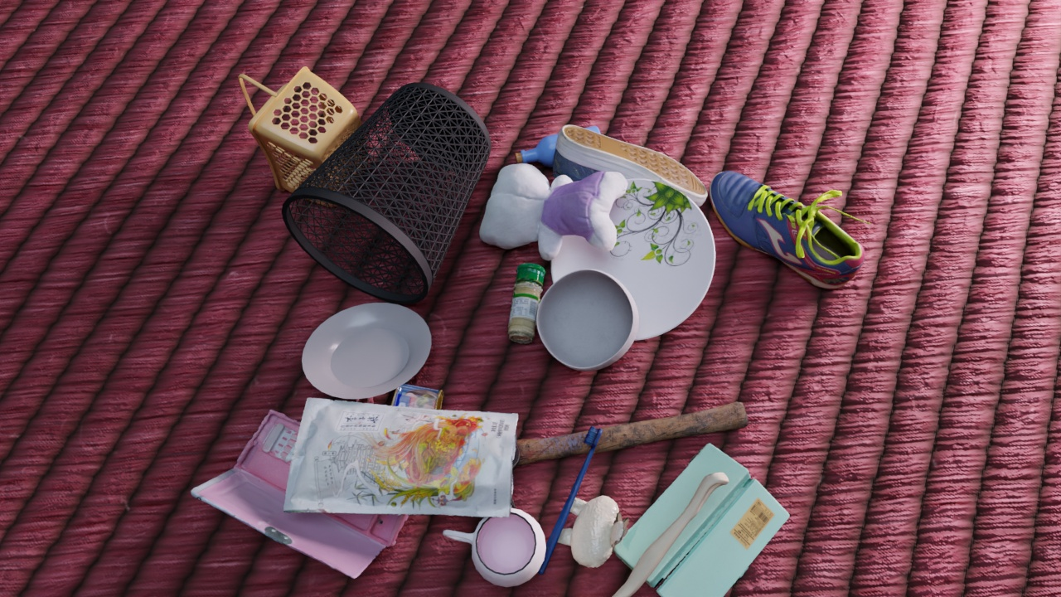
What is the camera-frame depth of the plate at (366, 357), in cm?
102.6
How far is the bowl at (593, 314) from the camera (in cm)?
101.9
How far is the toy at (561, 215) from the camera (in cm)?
106.1
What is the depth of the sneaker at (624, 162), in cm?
111.9
